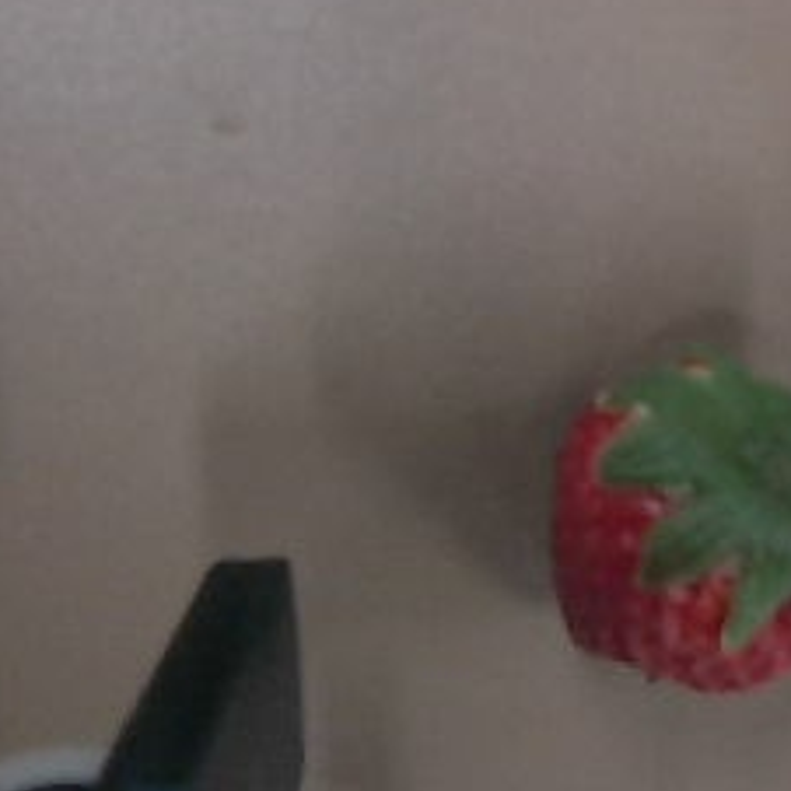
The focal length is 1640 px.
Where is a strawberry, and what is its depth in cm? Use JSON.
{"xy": [712, 561], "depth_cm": 15.1}
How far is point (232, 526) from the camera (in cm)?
17.2
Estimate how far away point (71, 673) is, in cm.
17.5
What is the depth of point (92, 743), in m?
0.177
